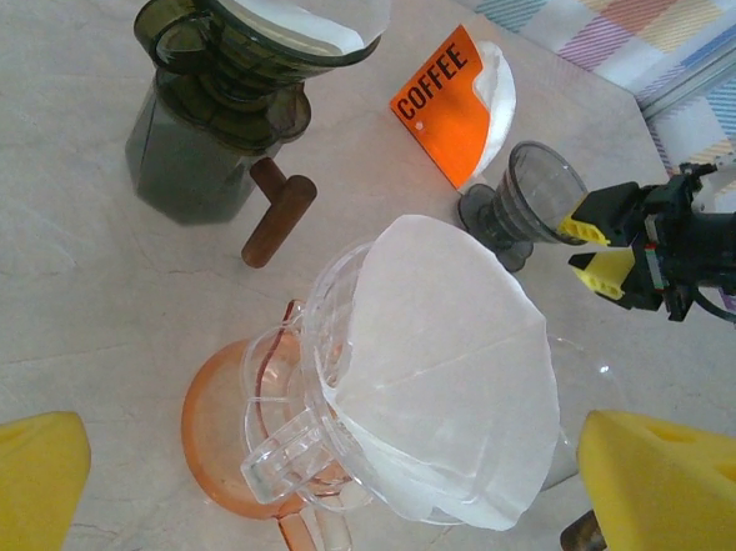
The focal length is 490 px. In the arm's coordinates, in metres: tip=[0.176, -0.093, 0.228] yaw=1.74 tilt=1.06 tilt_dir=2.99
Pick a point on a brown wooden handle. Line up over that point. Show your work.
Brown wooden handle: at (290, 195)
Going straight down, the gripper lands at: (130, 500)
Offset right in the image ≈ 0.043 m
Offset up in the image ≈ 0.153 m
Image right, in the arm's axes = (cos(yaw), sin(yaw)) = (cos(1.74), sin(1.74)) = (-0.168, 0.986)
Image up, in the arm's axes = (-sin(yaw), cos(yaw)) = (-0.986, -0.168)
Move = offset right × image right + offset up × image up = 0.043 × (-0.168, 0.986) + 0.153 × (-0.986, -0.168) = (-0.158, 0.017) m
New position = tip + move = (0.176, -0.093) + (-0.158, 0.017) = (0.018, -0.076) m
Length of the move = √((-0.158)² + 0.017²) = 0.159 m
Already lined up (within 0.02 m)? 0.159 ≥ 0.02, so no
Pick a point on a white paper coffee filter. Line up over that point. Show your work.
White paper coffee filter: at (318, 1)
Going straight down, the gripper lands at: (130, 500)
Offset right in the image ≈ 0.019 m
Offset up in the image ≈ 0.212 m
Image right, in the arm's axes = (cos(yaw), sin(yaw)) = (cos(1.74), sin(1.74)) = (-0.168, 0.986)
Image up, in the arm's axes = (-sin(yaw), cos(yaw)) = (-0.986, -0.168)
Move = offset right × image right + offset up × image up = 0.019 × (-0.168, 0.986) + 0.212 × (-0.986, -0.168) = (-0.212, -0.017) m
New position = tip + move = (0.176, -0.093) + (-0.212, -0.017) = (-0.036, -0.110) m
Length of the move = √((-0.212)² + (-0.017)²) = 0.213 m
Already lined up (within 0.02 m)? 0.213 ≥ 0.02, so no
